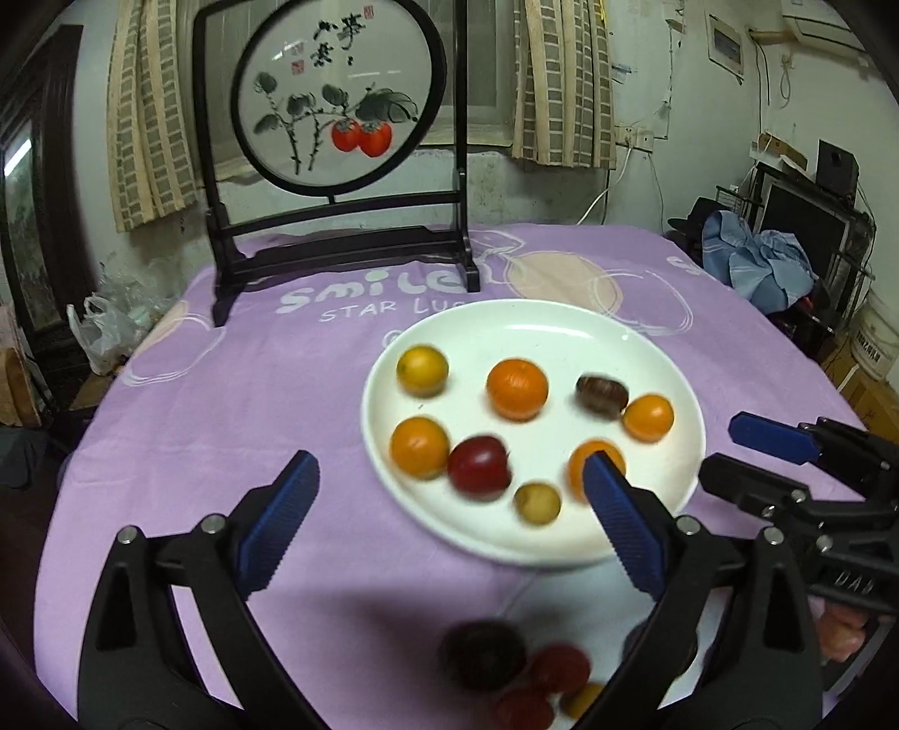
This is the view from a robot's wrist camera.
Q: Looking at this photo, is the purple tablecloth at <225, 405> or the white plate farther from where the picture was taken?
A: Of the purple tablecloth and the white plate, the one sitting further away is the white plate.
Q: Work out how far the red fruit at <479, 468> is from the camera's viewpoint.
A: The red fruit at <479, 468> has a depth from the camera of 17.9 cm.
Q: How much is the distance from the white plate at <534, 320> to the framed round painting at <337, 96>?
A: The framed round painting lies at a distance from the white plate of about 34.2 cm.
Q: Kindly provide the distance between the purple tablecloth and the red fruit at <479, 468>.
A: A straight line from the purple tablecloth to the red fruit at <479, 468> would be 22.8 cm long.
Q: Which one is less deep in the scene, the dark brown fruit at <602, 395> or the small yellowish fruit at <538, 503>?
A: Comparing the dark brown fruit at <602, 395> and the small yellowish fruit at <538, 503>, the smaller distance from the camera belongs to the small yellowish fruit.
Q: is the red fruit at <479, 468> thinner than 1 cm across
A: No.
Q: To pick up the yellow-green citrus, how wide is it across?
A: The width across the yellow-green citrus works out to 3.8 cm.
